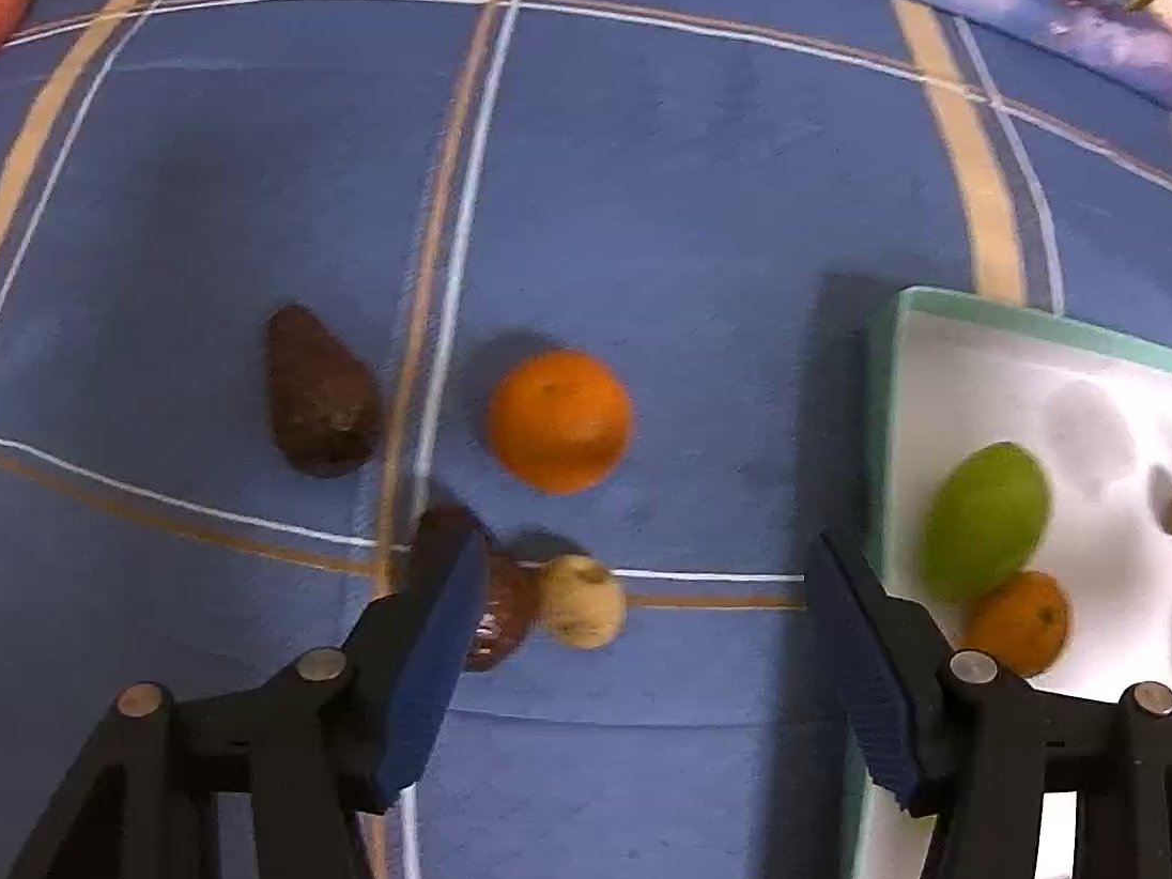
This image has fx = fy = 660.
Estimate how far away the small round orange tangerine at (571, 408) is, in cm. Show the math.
Actual size ≈ 3.8 cm
Edge pixels: (509, 471), (610, 370)
Size in pixels = √((610 − 509)² + (471 − 370)²) = 143 px
Depth = focal length × actual size / size in pixels = 660 × 3.8 / 143 = 17.5 cm
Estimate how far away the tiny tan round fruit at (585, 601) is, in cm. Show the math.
Actual size ≈ 2.3 cm
Edge pixels: (540, 600), (626, 602)
Size in pixels = √((626 − 540)² + (602 − 600)²) = 86 px
Depth = focal length × actual size / size in pixels = 660 × 2.3 / 86 = 17.7 cm
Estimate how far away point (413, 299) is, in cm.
20.1
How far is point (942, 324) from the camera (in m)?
0.21
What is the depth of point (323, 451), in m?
0.16
